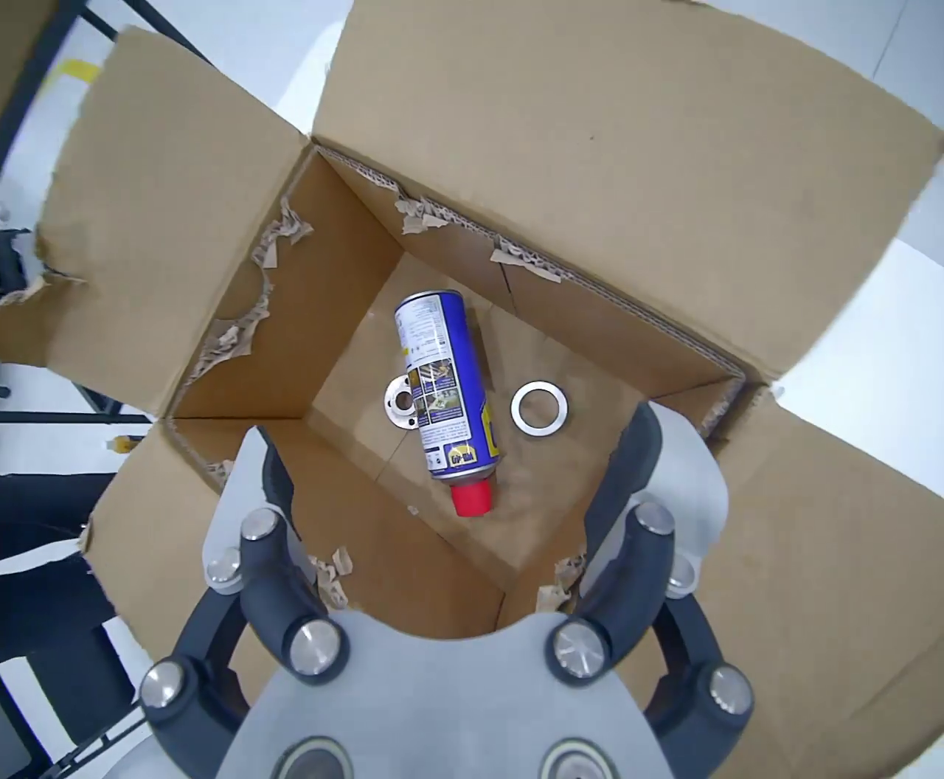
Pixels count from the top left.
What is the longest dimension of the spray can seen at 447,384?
195 mm

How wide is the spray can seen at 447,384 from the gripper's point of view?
58 mm

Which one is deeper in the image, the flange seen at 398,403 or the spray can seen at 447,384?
the flange

